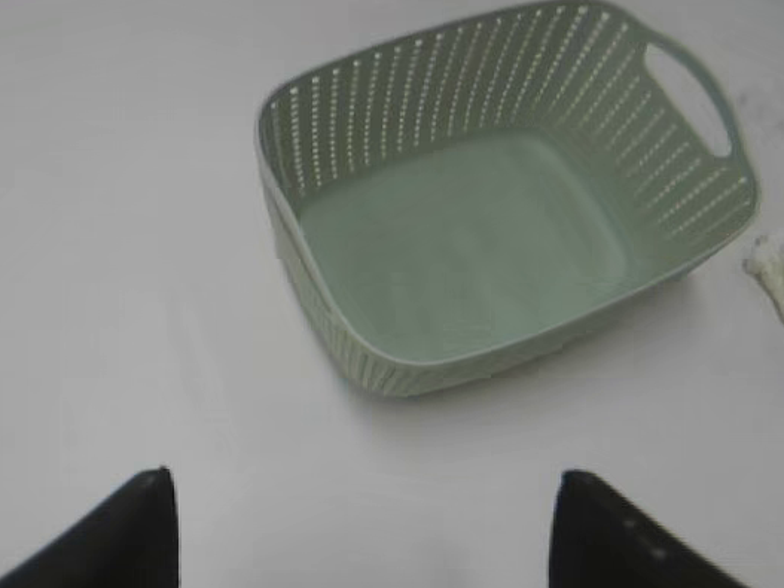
(1) What left/right and up/down correction puts the basket at 482,182 dead ahead of the jaws?
Solution: right by 7.6 centimetres / up by 0.1 centimetres
(2) How far does the hand have to reach forward to get level with the basket at 482,182?
Solution: about 34.5 centimetres
